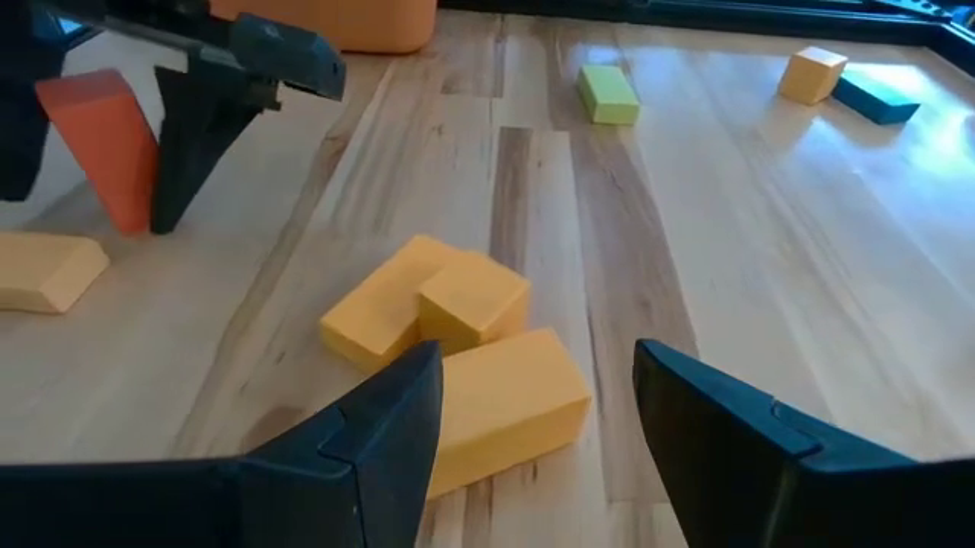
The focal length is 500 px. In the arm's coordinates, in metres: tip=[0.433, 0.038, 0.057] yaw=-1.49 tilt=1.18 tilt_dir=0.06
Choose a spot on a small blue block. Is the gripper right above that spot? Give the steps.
Small blue block: pixel (869, 96)
Where the gripper would land: (520, 491)
Offset right in the picture ≈ 0.260 m
Offset up in the picture ≈ 0.286 m
Picture right, in the arm's axes = (cos(yaw), sin(yaw)) = (cos(-1.49), sin(-1.49)) = (0.081, -0.997)
Picture up, in the arm's axes = (-sin(yaw), cos(yaw)) = (0.997, 0.081)
Move = offset right × picture right + offset up × picture up = 0.260 × (0.081, -0.997) + 0.286 × (0.997, 0.081) = (0.306, -0.236) m
Target = tip + move = (0.433, 0.038) + (0.306, -0.236) = (0.739, -0.198) m
Length of the move = √(0.306² + (-0.236)²) = 0.386 m
Lined up (within 0.02 m)? 0.386 ≥ 0.02, so no
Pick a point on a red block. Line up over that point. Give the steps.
Red block: pixel (89, 101)
Where the gripper would land: (520, 491)
Offset right in the picture ≈ -0.169 m
Offset up in the picture ≈ 0.116 m
Picture right, in the arm's axes = (cos(yaw), sin(yaw)) = (cos(-1.49), sin(-1.49)) = (0.081, -0.997)
Picture up, in the arm's axes = (-sin(yaw), cos(yaw)) = (0.997, 0.081)
Move = offset right × picture right + offset up × picture up = -0.169 × (0.081, -0.997) + 0.116 × (0.997, 0.081) = (0.102, 0.178) m
Target = tip + move = (0.433, 0.038) + (0.102, 0.178) = (0.535, 0.216) m
Length of the move = √(0.102² + 0.178²) = 0.205 m
Lined up to begin with (within 0.02 m)? 0.205 ≥ 0.02, so no
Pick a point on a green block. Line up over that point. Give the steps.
Green block: pixel (607, 93)
Where the gripper would land: (520, 491)
Offset right in the picture ≈ 0.062 m
Offset up in the picture ≈ 0.255 m
Picture right, in the arm's axes = (cos(yaw), sin(yaw)) = (cos(-1.49), sin(-1.49)) = (0.081, -0.997)
Picture up, in the arm's axes = (-sin(yaw), cos(yaw)) = (0.997, 0.081)
Move = offset right × picture right + offset up × picture up = 0.062 × (0.081, -0.997) + 0.255 × (0.997, 0.081) = (0.259, -0.041) m
Target = tip + move = (0.433, 0.038) + (0.259, -0.041) = (0.692, -0.003) m
Length of the move = √(0.259² + (-0.041)²) = 0.262 m
Lined up to begin with (within 0.02 m)? 0.262 ≥ 0.02, so no
